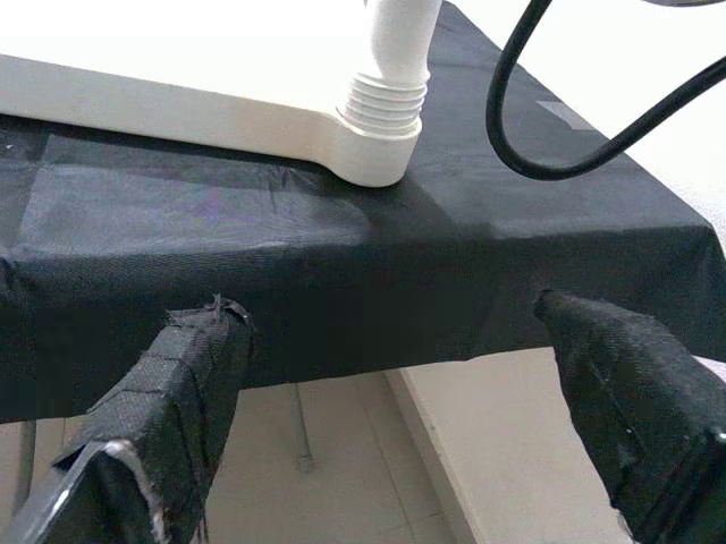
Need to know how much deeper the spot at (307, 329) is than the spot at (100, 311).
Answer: Just about 4.5 cm.
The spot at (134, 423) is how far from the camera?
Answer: Around 6.1 cm.
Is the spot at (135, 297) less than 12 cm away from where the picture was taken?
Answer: No
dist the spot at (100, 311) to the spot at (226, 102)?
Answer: Close to 13.5 cm.
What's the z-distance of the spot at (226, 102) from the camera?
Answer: Close to 26.5 cm.
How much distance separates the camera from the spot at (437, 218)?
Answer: It's roughly 28.5 cm from the lens.
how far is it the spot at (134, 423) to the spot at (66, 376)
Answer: About 20.9 cm, straight-line.
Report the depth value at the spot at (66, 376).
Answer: Its depth is about 23.0 cm.
